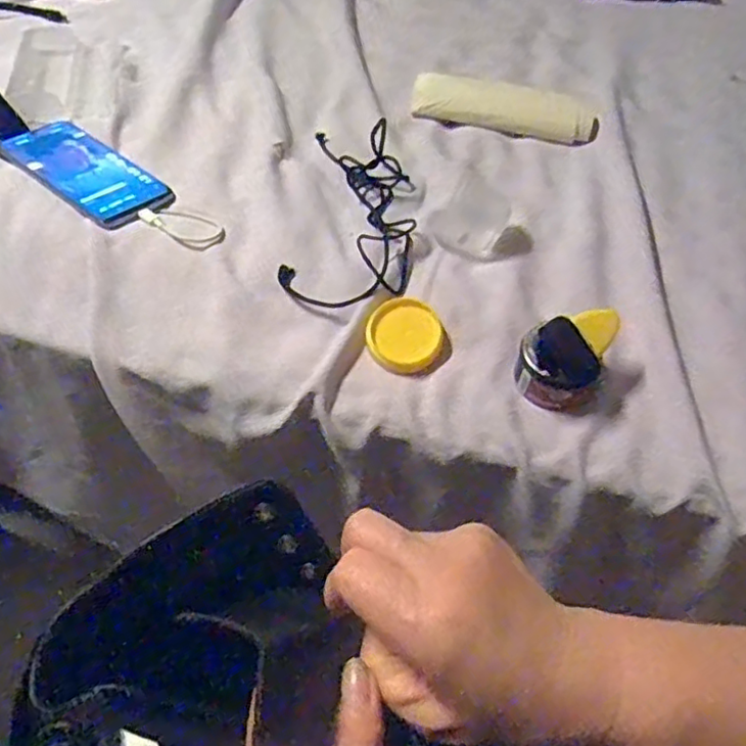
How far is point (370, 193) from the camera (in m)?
0.527
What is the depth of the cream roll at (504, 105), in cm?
65.4
